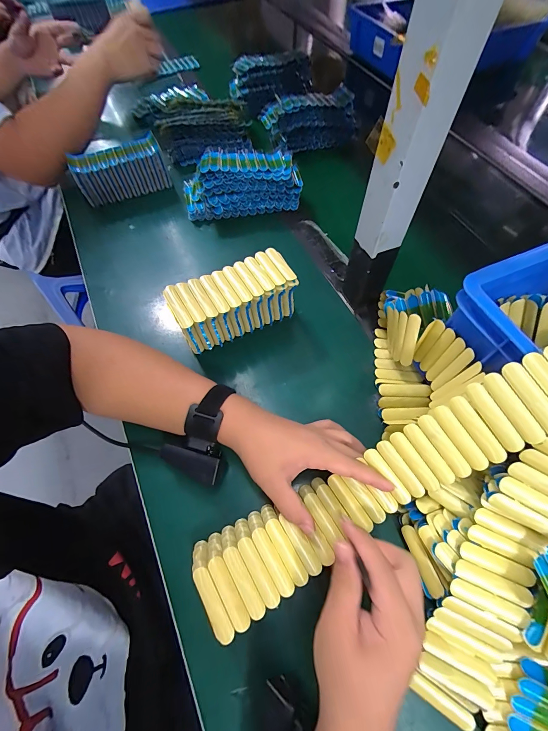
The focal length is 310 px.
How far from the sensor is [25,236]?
29.07 inches

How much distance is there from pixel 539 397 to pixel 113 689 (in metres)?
0.49

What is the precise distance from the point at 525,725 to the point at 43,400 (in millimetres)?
508

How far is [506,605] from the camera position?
0.24m

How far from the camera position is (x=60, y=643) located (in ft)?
0.90

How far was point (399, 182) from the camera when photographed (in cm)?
30.0

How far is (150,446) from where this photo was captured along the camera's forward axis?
0.37 meters

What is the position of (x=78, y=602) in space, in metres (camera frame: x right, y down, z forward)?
(-0.188, 0.230, 0.293)

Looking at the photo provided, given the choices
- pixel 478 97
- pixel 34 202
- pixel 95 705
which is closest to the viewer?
pixel 95 705

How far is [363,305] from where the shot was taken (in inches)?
17.66

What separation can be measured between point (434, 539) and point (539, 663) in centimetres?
12.5

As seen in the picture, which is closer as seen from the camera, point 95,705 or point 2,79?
point 95,705

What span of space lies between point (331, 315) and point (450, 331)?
172 millimetres

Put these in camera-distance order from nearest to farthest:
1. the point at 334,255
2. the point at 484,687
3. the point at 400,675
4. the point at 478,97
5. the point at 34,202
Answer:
1. the point at 400,675
2. the point at 484,687
3. the point at 334,255
4. the point at 34,202
5. the point at 478,97

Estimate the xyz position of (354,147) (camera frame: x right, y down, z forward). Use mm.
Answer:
(176, -470, 687)

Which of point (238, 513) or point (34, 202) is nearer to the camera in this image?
point (238, 513)

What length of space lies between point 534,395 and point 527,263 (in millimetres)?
150

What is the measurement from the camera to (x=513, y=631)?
0.24 m

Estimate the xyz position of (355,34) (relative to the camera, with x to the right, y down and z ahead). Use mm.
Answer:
(212, -844, 825)

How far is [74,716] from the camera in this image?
268 mm

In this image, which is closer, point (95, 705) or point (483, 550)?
point (483, 550)

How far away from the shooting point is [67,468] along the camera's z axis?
1.10 meters

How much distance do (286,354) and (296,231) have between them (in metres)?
0.24
